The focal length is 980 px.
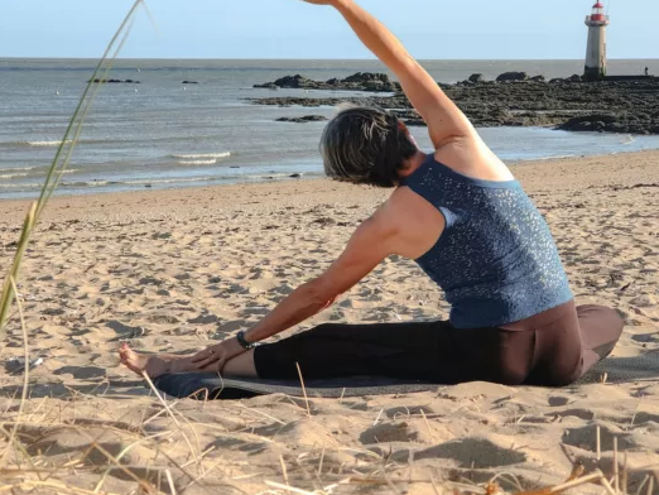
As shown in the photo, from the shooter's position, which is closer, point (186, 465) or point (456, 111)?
point (186, 465)

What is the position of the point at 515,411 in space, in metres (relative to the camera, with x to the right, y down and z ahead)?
(0.57, 0.50, 3.04)

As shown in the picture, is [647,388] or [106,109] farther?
[106,109]

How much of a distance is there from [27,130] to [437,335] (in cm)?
2509

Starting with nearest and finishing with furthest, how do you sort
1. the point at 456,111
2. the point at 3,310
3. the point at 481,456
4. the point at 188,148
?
1. the point at 3,310
2. the point at 481,456
3. the point at 456,111
4. the point at 188,148

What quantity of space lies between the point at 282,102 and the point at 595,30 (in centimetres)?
2053

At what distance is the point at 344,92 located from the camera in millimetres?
51983

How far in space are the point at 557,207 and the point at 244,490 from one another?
8.92 metres

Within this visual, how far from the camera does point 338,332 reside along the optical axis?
340 cm

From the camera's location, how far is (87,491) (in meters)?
1.74

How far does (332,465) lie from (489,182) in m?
1.13

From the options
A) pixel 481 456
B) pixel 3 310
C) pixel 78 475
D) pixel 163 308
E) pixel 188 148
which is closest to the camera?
pixel 3 310

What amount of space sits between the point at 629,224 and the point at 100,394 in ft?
18.8

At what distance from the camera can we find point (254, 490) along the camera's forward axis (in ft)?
6.54

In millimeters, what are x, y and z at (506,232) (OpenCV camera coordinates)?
(553, -46, 3070)

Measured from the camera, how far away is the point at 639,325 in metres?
4.53

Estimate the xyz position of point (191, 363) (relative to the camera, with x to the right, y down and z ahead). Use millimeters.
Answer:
(-500, 418, 3518)

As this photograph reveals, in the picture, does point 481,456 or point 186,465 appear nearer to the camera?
point 186,465

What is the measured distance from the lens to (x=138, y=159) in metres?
19.9

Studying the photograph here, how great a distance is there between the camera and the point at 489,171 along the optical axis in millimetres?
3050

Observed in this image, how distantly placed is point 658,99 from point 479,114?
779 cm

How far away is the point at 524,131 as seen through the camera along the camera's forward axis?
27080mm

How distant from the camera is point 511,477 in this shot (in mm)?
2291
